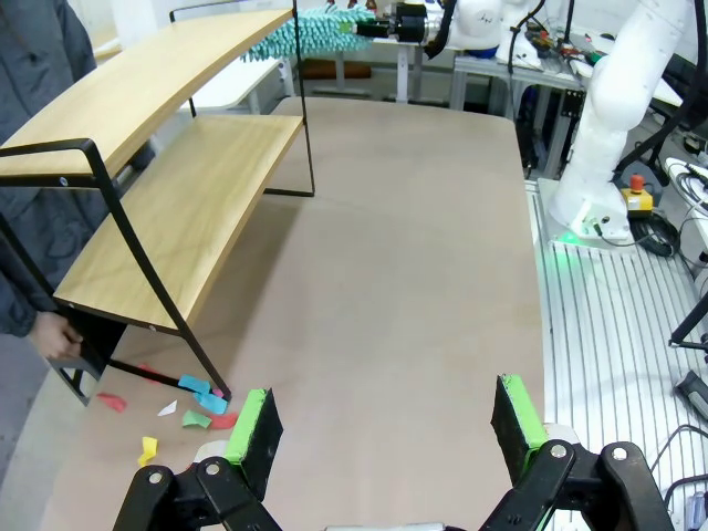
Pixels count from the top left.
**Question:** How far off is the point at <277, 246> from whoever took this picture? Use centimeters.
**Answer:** approx. 64 centimeters

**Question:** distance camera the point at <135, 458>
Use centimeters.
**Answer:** approx. 41 centimeters

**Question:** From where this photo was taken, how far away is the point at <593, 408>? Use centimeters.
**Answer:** approx. 58 centimeters

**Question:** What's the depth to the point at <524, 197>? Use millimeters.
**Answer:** approx. 717 millimeters

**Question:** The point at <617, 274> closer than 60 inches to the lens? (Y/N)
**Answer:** Y

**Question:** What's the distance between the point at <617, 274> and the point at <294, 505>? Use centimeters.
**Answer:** approx. 79 centimeters

